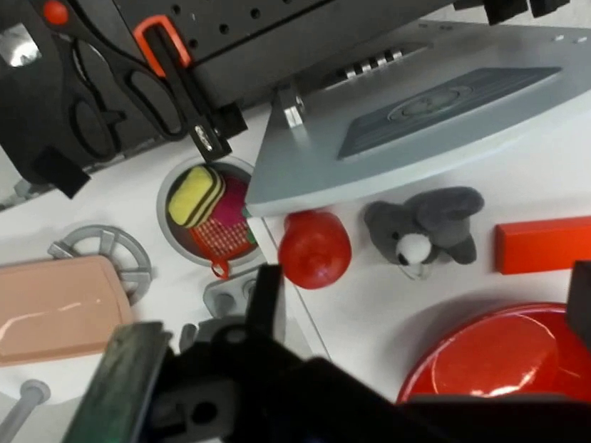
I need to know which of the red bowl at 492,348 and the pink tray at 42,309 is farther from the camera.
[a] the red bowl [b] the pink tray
b
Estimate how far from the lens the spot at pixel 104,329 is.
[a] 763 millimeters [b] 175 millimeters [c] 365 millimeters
a
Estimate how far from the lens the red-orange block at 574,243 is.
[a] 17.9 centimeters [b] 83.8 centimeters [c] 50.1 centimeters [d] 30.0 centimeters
d
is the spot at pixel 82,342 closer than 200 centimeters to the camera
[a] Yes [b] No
a
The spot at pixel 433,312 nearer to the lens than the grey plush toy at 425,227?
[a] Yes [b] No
b
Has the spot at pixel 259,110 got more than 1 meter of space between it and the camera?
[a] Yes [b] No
b
